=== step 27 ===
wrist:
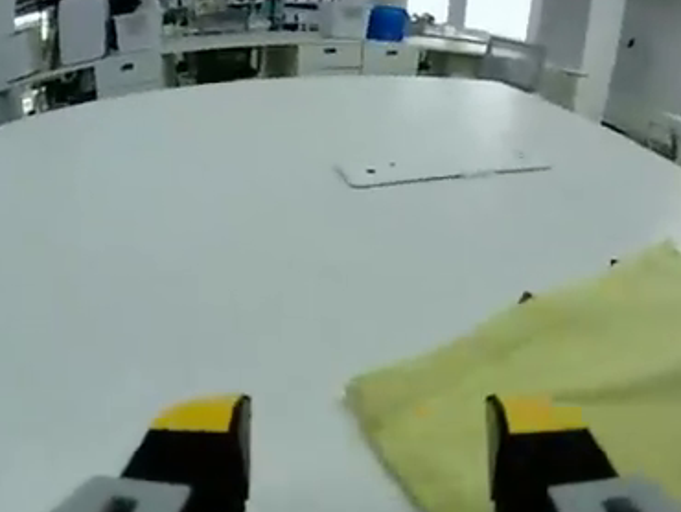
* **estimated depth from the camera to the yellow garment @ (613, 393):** 6.7 inches
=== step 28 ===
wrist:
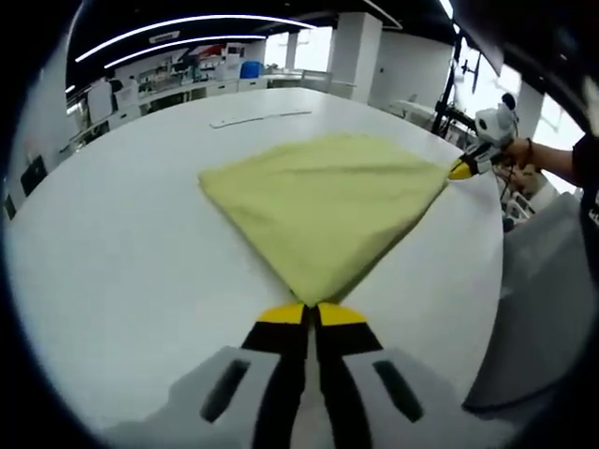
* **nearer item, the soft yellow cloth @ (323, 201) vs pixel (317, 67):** the soft yellow cloth @ (323, 201)
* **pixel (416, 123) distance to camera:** 75.3 inches
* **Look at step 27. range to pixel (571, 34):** 116.1 inches
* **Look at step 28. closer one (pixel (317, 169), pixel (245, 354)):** pixel (245, 354)
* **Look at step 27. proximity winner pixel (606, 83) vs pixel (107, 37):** pixel (107, 37)
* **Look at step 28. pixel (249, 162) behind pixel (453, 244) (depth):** 2.9 inches
